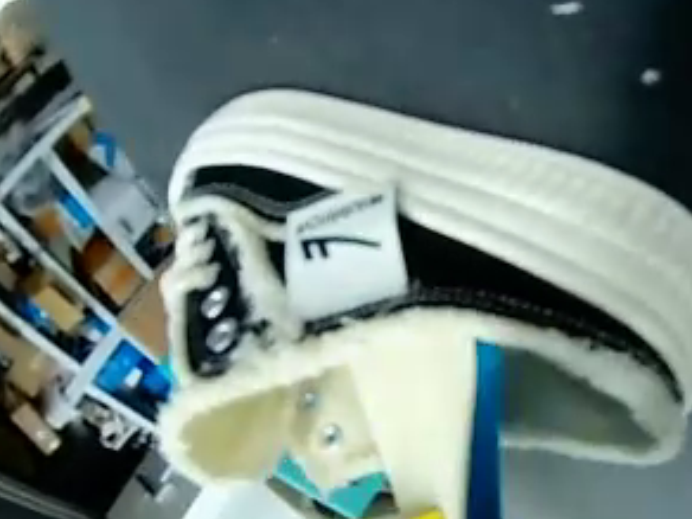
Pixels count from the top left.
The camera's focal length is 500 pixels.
Q: farther from camera: the point at (98, 1) than the point at (591, 39)? Format: JSON
A: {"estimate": true}
Q: Tell me the distance from the viewpoint to the point at (503, 107). Answer in inches. Format: JSON
A: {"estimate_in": 4.8}
Q: Could you tell me how far apart the point at (242, 304) and the point at (503, 107) really are in inches? Format: JSON
A: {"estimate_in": 3.7}
Q: The point at (487, 169) is how far from the camera in inches? Format: JSON
A: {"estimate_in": 4.9}
Q: Who is nearer to the camera, the point at (600, 46) or the point at (242, 304)? Format: JSON
A: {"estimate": "point at (600, 46)"}
Q: What's the camera depth reading for the point at (622, 5) in inches? Format: JSON
A: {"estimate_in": 3.1}
Q: What's the straight distance from the point at (600, 46) over to the point at (98, 1) in inches? Format: JSON
A: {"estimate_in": 11.1}
